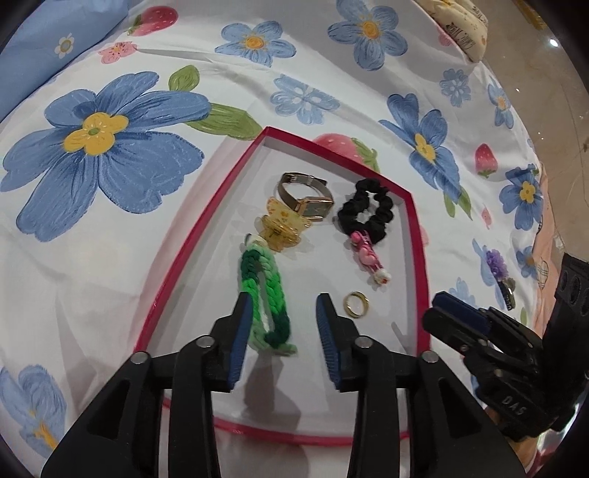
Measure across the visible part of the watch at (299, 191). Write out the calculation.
Real span ≈ 6.0 cm
Endpoints: (279, 181), (331, 207)
Apparent span = √((331 - 279)² + (207 - 181)²) = 58 px
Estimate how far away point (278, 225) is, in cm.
18.4
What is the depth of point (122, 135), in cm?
18.2
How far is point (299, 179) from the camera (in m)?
0.244
